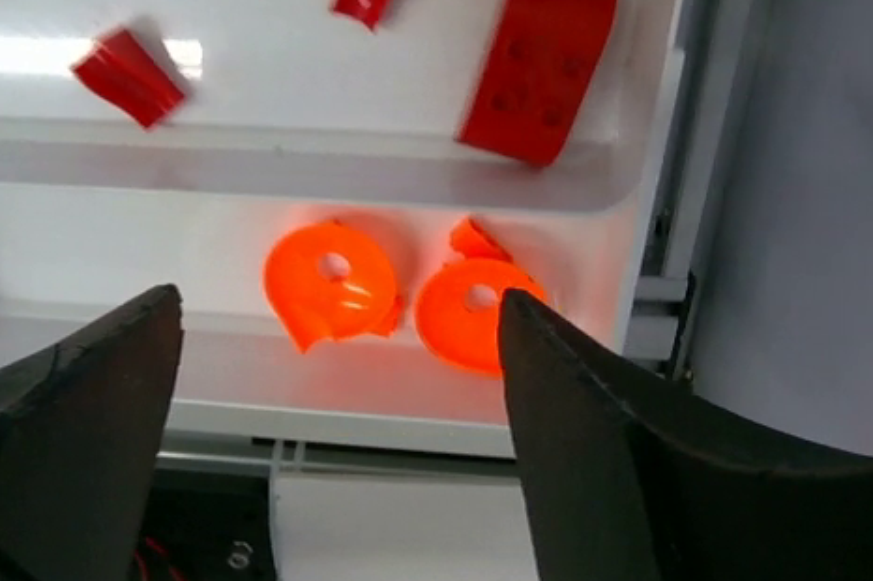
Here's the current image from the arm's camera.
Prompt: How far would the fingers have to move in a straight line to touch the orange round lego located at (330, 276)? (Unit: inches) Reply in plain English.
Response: 4.7in from the fingertips.

